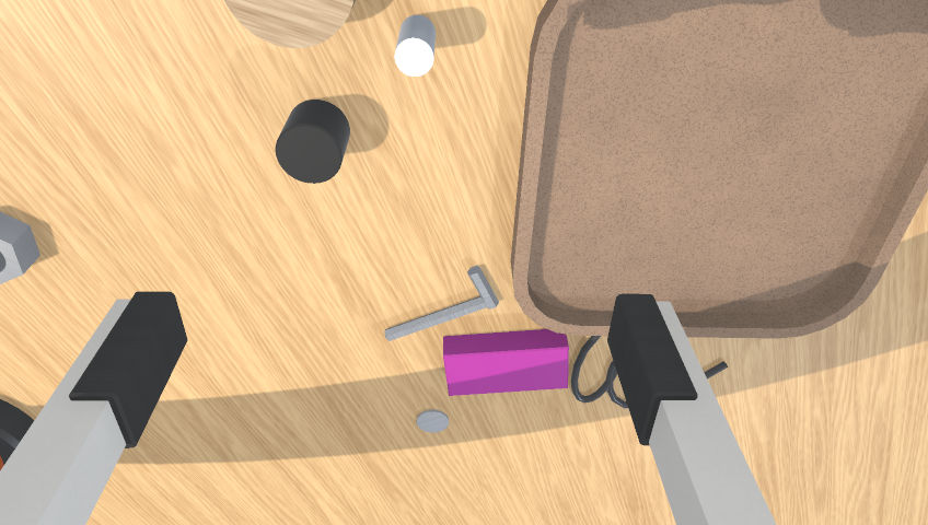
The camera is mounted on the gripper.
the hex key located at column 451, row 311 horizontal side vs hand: Right
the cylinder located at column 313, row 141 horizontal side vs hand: Left
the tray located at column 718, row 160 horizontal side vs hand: Right
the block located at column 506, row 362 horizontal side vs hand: Right
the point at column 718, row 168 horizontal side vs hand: Right
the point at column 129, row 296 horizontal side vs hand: Left
